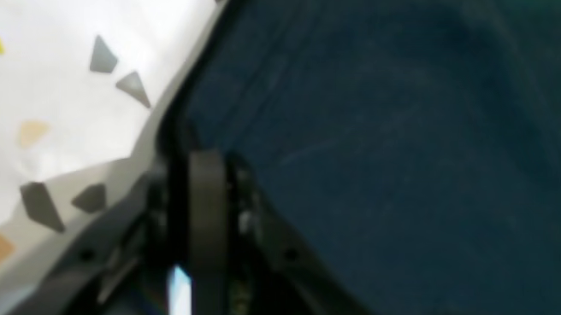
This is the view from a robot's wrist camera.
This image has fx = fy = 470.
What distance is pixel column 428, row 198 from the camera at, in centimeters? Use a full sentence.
Measured from the camera, pixel column 428, row 198 is 17.2 centimeters away.
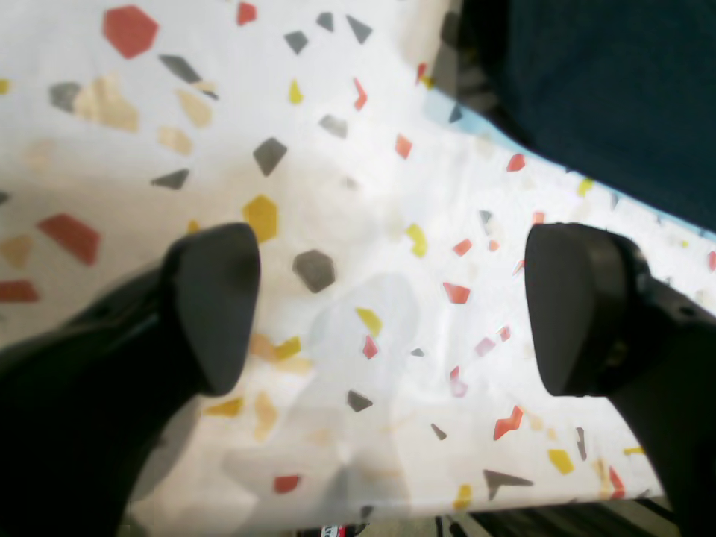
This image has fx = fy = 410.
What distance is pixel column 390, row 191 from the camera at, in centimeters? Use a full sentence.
Measured from the camera, pixel column 390, row 191 is 15.0 centimeters away.
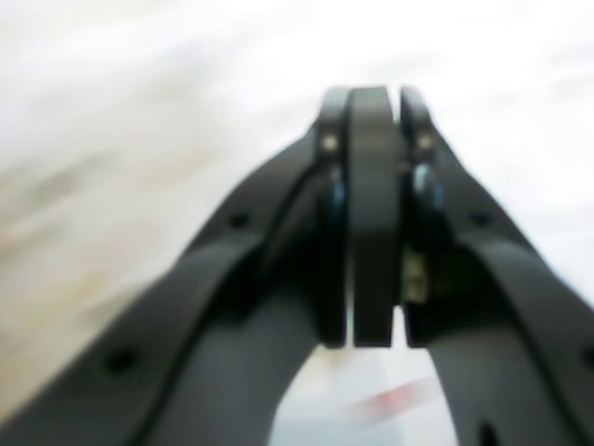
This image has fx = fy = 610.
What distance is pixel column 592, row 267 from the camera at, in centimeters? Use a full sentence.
Measured from the camera, pixel column 592, row 267 is 16.0 centimeters away.
